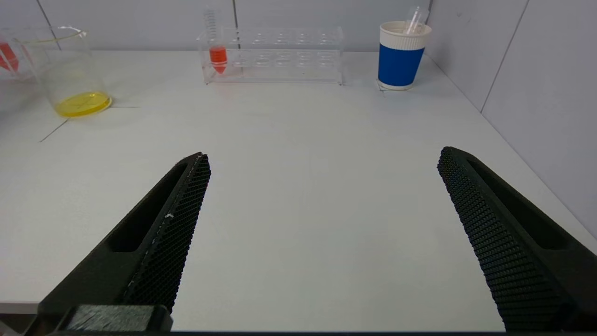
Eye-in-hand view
the point at [112, 308] camera depth: 62 millimetres
the point at [226, 30] vs the point at [371, 323] depth delta: 433 millimetres
farther from camera (the point at [535, 314] vs the point at [388, 84]): the point at [388, 84]
